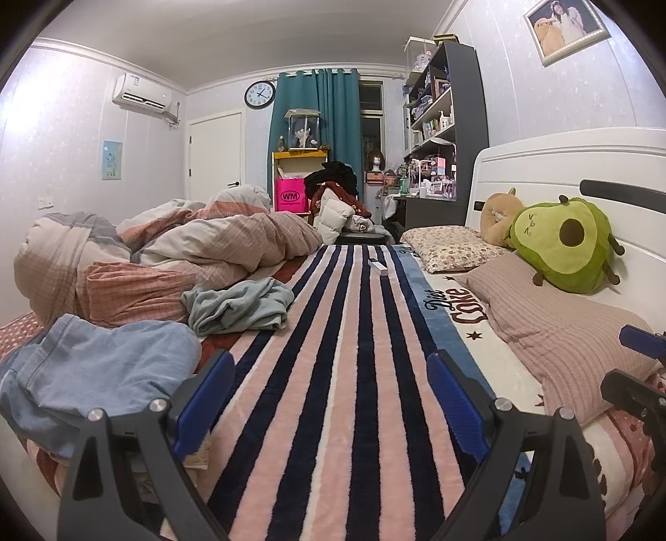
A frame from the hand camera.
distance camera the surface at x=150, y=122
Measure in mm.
About 2028mm.
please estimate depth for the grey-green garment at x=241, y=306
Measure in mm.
About 508mm.
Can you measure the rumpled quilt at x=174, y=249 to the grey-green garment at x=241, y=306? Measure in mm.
About 335mm.
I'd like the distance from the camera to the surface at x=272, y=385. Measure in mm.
About 371mm.
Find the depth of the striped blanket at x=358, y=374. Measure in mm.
About 403mm.
